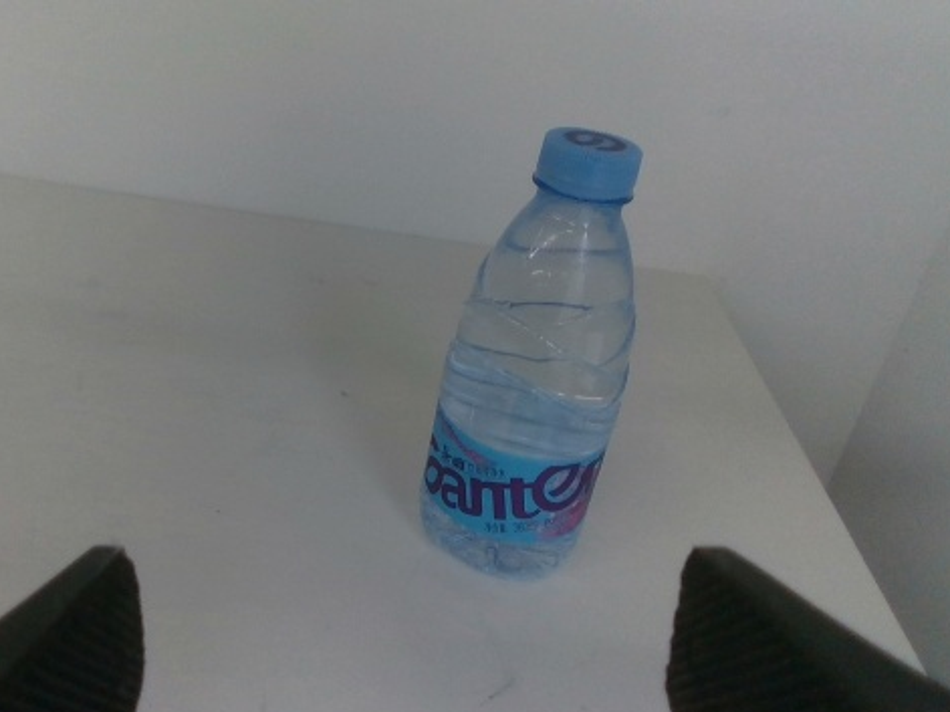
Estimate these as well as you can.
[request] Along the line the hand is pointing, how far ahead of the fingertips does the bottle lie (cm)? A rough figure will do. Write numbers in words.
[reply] eighteen centimetres
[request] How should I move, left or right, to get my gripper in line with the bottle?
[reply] right
